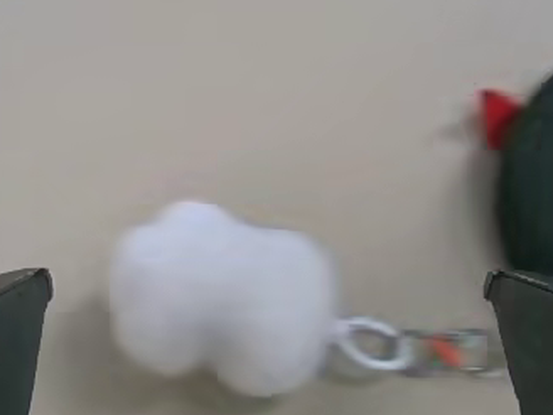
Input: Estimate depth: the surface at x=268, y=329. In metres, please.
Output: around 0.193m
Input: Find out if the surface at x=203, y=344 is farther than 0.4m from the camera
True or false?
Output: false
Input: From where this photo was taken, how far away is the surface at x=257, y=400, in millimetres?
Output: around 194mm
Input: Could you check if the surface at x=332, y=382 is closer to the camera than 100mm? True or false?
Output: false
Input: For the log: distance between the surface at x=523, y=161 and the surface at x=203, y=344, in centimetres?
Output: around 13.5cm
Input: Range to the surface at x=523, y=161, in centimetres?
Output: around 25.0cm
